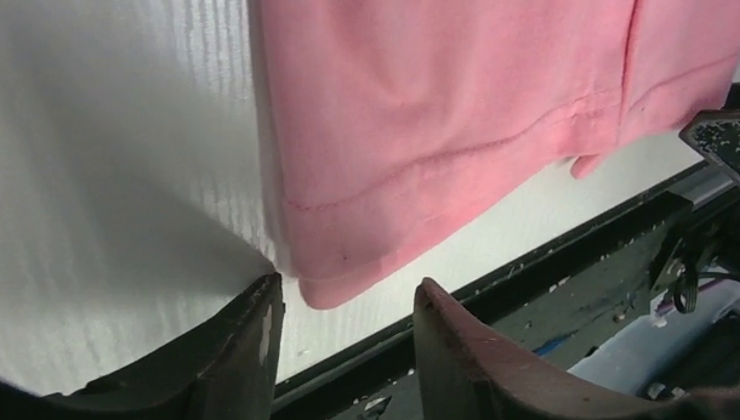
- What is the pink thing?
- It is a piece of pink fabric with a stitched hem, likely a garment.
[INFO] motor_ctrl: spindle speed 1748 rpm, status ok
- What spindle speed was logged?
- The logged spindle speed was 1748 rpm.
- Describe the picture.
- A pink piece of cloth with a stitched hem lies on a white surface beside a dark, worn metal edge, with two dark gripper fingers at the bottom of the view.
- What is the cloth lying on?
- A white surface.
- What's the depth of the spot at (255, 230) in this frame? A rough figure will do.
- 13 cm
